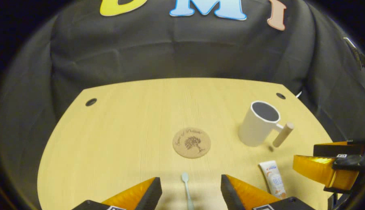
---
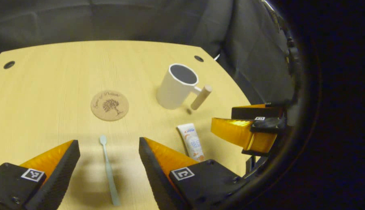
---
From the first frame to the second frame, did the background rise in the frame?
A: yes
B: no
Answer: A: yes
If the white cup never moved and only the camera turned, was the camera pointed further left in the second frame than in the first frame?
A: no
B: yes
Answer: A: no
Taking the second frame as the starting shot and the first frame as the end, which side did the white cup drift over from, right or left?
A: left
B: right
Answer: A: left
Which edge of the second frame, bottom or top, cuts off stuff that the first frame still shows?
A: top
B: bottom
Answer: A: top
